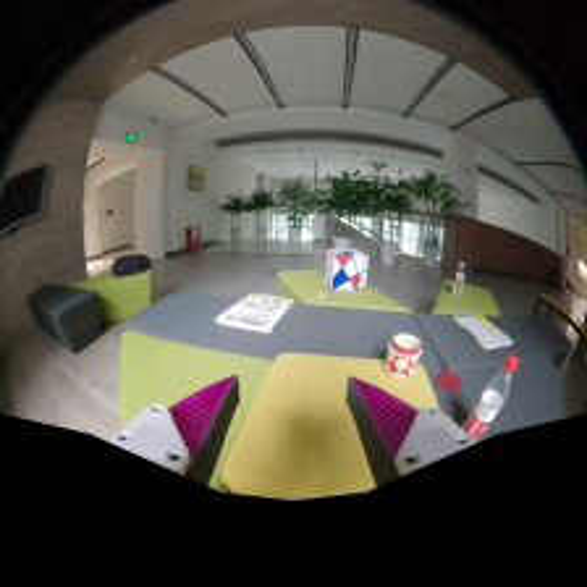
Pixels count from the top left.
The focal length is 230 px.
[request] At what distance from the camera does the surface at x=397, y=116 appear? Use a full sentence.
[reply] The surface at x=397, y=116 has a depth from the camera of 3.08 metres.
[request] The surface at x=407, y=171 from the surface at x=449, y=255, distance? Use a full sentence.
[reply] The distance of the surface at x=407, y=171 from the surface at x=449, y=255 is about 3.61 metres.
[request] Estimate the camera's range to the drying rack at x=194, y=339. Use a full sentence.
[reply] This image doesn't seem to have a drying rack in it.
[request] Give me the range from the camera to the yellow-green table panel at x=289, y=407. Use a full sentence.
[reply] The depth of the yellow-green table panel at x=289, y=407 is 0.46 metres.
